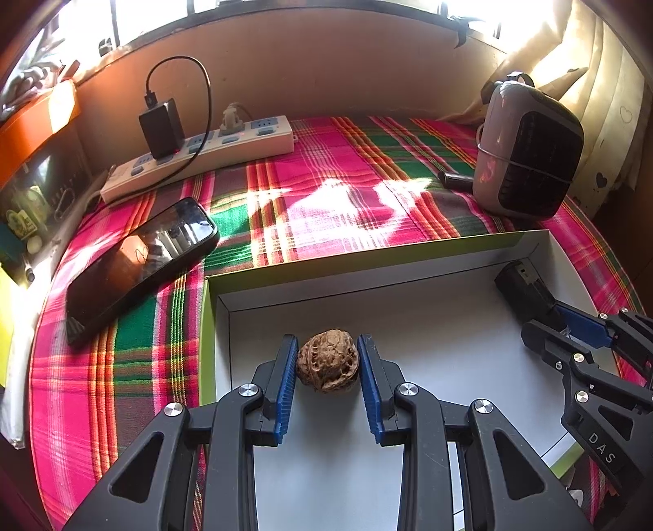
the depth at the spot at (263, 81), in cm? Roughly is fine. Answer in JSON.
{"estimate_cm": 29}
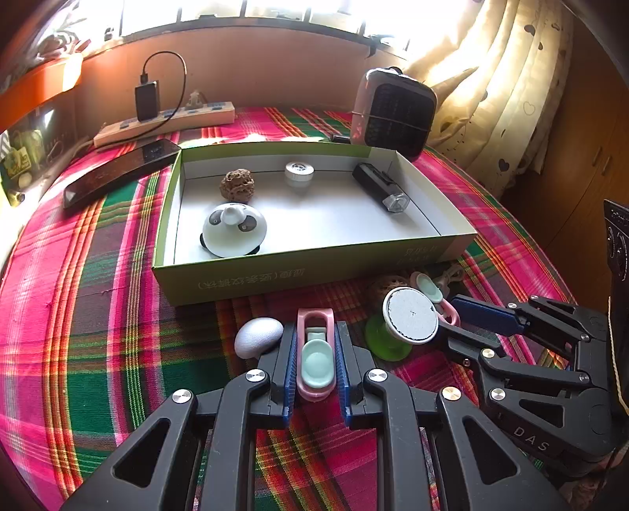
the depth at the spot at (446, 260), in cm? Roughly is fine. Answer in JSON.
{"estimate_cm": 19}
